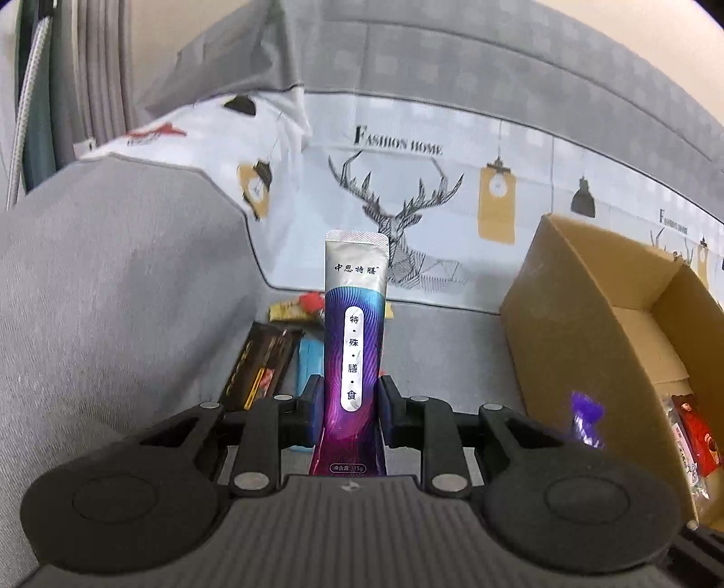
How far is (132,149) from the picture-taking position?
0.218 m

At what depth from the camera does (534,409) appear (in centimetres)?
26.3

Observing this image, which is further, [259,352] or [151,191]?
[259,352]

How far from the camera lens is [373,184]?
44.2 centimetres

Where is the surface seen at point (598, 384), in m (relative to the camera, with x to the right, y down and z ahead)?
(0.175, 0.058, 0.188)

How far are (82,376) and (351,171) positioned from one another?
41.0 centimetres

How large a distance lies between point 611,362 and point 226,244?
303mm

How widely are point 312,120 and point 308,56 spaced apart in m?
0.108

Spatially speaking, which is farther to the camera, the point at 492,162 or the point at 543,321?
the point at 492,162

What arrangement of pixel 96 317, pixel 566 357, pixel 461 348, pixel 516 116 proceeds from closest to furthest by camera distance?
pixel 96 317 → pixel 566 357 → pixel 461 348 → pixel 516 116

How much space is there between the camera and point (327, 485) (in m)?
0.061

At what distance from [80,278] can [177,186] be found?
0.113m

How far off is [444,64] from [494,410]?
500mm

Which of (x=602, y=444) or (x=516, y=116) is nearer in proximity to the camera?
(x=602, y=444)

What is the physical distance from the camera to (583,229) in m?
0.292

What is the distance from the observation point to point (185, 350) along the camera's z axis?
202 millimetres

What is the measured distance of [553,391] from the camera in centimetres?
24.2

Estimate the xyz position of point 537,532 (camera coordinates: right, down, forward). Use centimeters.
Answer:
(3.2, 4.0, 4.2)

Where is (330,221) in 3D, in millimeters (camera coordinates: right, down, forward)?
(-30, -108, 435)

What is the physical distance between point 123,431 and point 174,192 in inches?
6.44

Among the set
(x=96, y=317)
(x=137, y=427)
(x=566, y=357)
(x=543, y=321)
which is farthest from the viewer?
(x=543, y=321)

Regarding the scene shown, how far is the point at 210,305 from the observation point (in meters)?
0.234

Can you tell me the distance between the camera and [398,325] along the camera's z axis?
0.342 m
